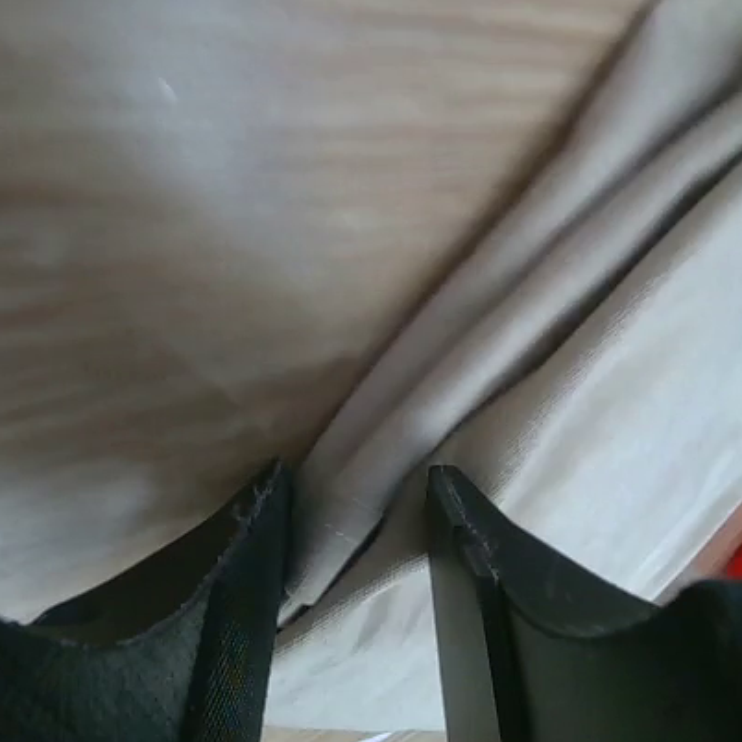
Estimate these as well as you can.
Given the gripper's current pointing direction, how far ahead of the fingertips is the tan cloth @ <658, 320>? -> around 37 mm
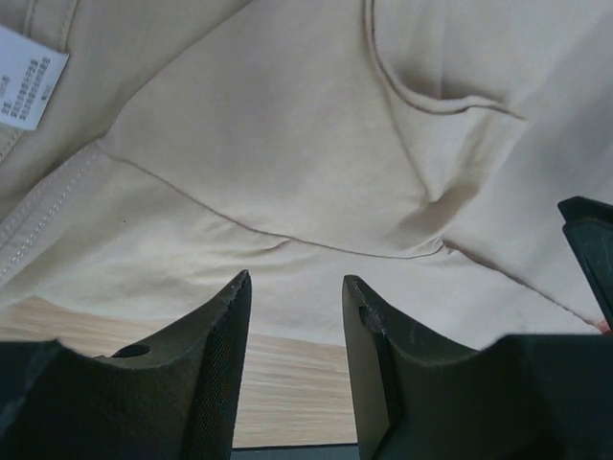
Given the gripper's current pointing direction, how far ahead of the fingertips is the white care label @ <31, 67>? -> around 40 mm
